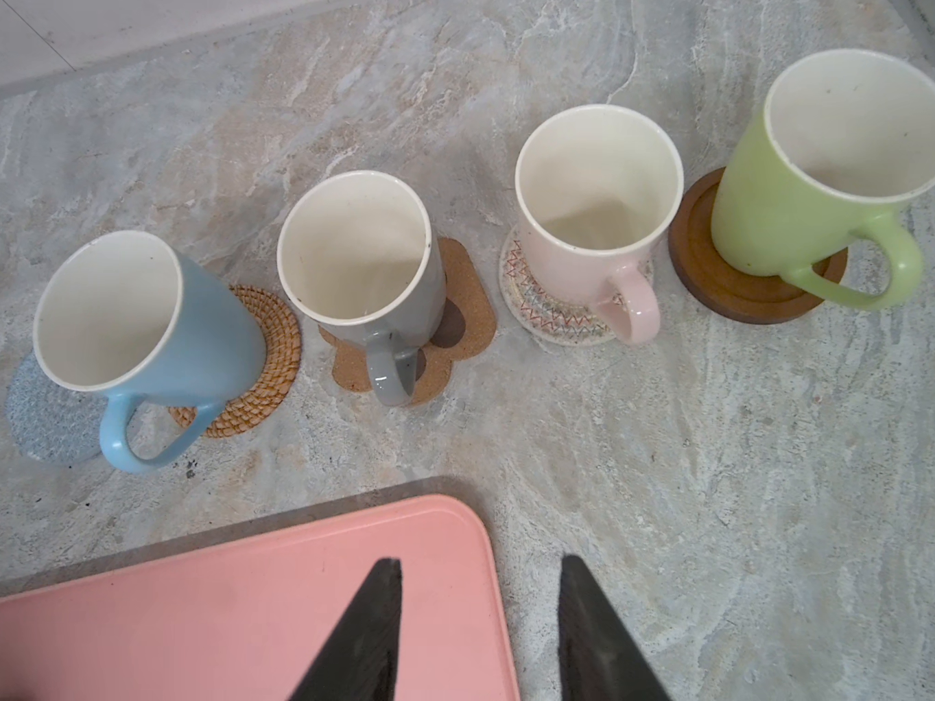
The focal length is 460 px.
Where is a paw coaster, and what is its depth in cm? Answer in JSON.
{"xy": [462, 319], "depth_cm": 32.7}
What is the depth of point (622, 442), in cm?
29.6
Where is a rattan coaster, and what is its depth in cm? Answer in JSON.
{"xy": [275, 363], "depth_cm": 33.5}
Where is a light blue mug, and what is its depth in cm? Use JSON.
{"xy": [140, 311], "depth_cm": 28.6}
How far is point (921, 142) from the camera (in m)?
0.224
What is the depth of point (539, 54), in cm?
39.7
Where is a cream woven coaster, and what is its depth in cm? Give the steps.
Position in the image: (553, 319)
Edges: (500, 254), (583, 346)
Span in the image = sqrt((583 - 500)^2 + (346 - 254)^2) = 124 px
Real span: about 8.5 cm
Distance = focal length * real span / span in the image = 460 * 8.5 / 124 = 31.5 cm
